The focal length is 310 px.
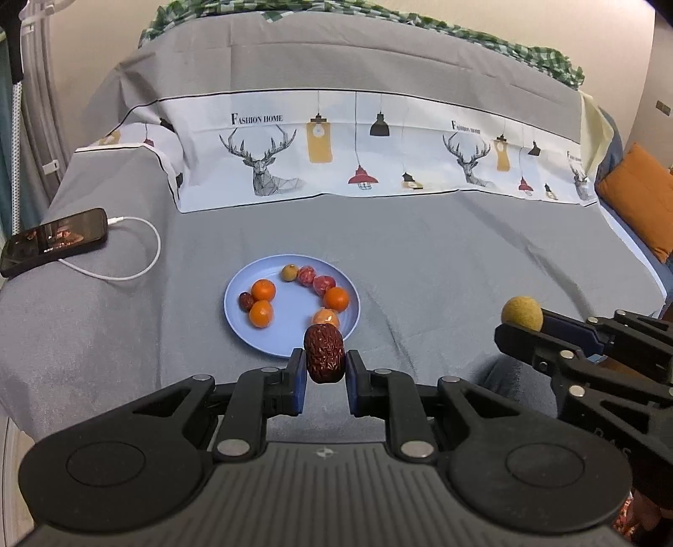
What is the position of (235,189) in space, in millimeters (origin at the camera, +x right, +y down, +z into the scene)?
(-209, -207, 667)

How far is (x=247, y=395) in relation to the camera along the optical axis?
84mm

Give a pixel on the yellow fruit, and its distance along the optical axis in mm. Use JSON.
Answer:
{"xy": [522, 313], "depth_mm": 150}

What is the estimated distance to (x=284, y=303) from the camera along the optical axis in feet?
1.52

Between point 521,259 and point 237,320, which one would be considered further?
point 521,259

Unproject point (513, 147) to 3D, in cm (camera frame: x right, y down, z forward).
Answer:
(61.7, -44.4, 83.9)

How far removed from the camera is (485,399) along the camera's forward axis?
0.262ft

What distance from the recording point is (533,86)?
754 mm

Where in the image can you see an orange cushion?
[639,206]

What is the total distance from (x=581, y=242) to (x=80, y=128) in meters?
1.44

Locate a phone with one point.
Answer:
[55, 240]

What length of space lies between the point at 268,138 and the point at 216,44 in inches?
11.11

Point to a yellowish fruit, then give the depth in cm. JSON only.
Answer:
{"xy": [289, 273], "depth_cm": 48.6}

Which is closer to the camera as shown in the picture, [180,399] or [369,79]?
[180,399]

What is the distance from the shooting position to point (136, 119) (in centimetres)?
56.7

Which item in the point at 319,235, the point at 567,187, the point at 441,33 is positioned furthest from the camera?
the point at 567,187

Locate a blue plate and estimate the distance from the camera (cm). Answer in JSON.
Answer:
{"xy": [240, 307], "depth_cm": 43.9}

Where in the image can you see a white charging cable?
(132,276)

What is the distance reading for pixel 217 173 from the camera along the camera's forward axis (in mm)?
668

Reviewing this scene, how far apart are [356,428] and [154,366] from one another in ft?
0.84

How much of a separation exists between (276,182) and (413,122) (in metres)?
0.41

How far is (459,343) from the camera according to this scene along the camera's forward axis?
0.44 meters

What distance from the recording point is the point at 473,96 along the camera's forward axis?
74.3cm
